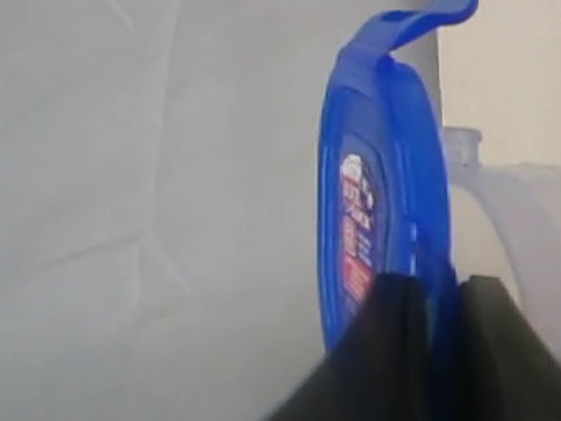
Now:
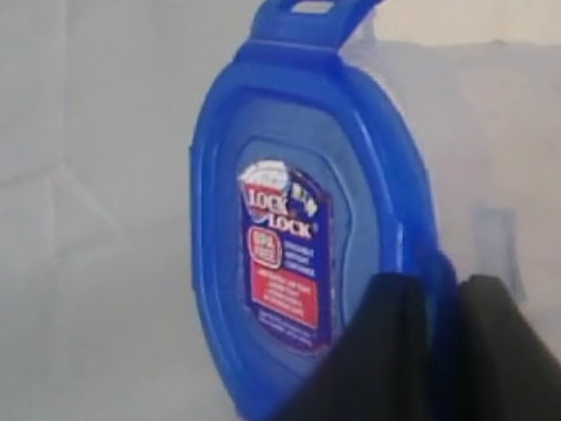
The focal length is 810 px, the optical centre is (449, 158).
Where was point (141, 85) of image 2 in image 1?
[228, 162]
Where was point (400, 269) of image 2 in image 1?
moved
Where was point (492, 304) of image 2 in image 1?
on the gripper
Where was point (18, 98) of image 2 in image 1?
[118, 170]
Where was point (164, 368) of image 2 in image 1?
out of view
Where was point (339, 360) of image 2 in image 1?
on the gripper
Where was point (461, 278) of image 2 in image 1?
moved
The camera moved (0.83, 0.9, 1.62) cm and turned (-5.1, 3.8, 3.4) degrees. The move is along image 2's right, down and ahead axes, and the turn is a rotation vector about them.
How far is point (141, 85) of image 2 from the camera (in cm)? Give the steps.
In image 1: (228, 162)
Lens distortion: small
With the camera's turn undone = (228, 162) rotated by (5.1, -3.8, -3.4) degrees = (167, 104)
Shift in x = 167 − 141 = 26 px
Pixels from centre = 167 − 449 = -282 px
Depth = (focal length × move right − pixels from centre × move ahead) / shift = (810 × 0.83 − (-282) × 1.62) / 26 = (672.3 − (-456.84)) / 26 = 1129.14 / 26 = 43.4 cm
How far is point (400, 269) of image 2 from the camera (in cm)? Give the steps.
In image 1: it moved, so can't triangulate
Estimated depth ≈ 12.2 cm
